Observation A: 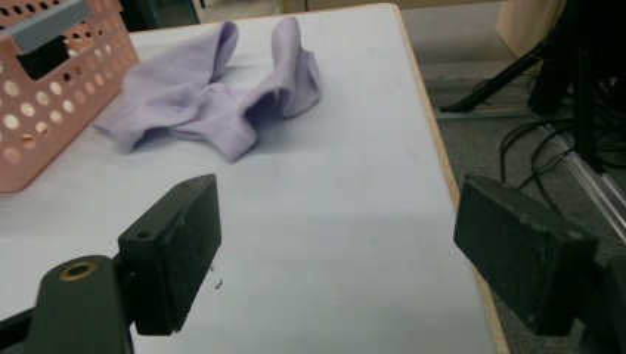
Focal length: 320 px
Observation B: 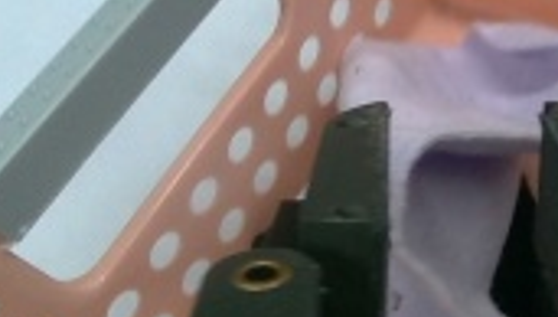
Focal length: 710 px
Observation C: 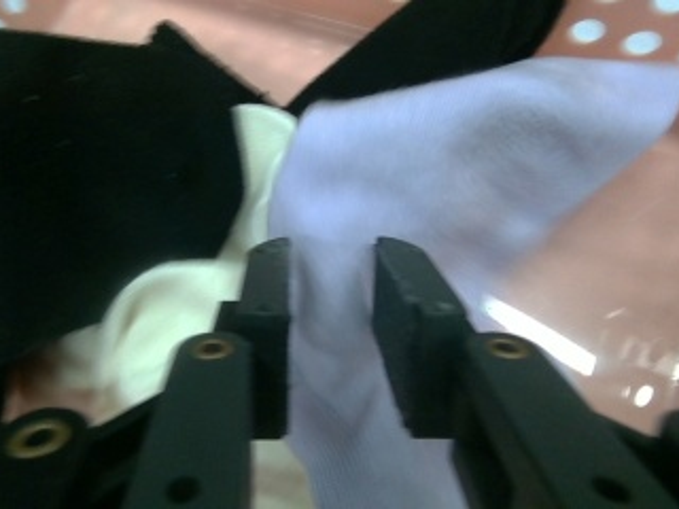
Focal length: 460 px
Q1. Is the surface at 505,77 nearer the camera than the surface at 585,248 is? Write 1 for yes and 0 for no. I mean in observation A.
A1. 0

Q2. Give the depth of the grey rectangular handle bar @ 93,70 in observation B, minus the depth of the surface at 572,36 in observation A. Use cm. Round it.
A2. -88 centimetres.

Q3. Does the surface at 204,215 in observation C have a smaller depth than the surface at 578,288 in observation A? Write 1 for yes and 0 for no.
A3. 0

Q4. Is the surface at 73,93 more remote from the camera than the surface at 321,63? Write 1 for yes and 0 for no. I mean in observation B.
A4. 0

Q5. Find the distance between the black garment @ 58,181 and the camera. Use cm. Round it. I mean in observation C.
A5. ~12 centimetres.

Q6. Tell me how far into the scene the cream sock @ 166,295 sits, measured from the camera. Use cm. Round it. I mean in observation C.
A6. ~12 centimetres.

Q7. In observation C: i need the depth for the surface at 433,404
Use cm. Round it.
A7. ~8 centimetres.

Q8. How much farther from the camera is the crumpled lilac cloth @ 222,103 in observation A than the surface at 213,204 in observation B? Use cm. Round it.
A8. 7 centimetres.

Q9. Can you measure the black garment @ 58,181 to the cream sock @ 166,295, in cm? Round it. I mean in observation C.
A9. ~4 centimetres.

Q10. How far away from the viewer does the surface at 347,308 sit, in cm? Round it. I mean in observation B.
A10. ~8 centimetres.

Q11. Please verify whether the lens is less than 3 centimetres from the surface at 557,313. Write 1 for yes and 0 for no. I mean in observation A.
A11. 0

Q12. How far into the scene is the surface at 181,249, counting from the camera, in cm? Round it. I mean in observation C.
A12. ~13 centimetres.

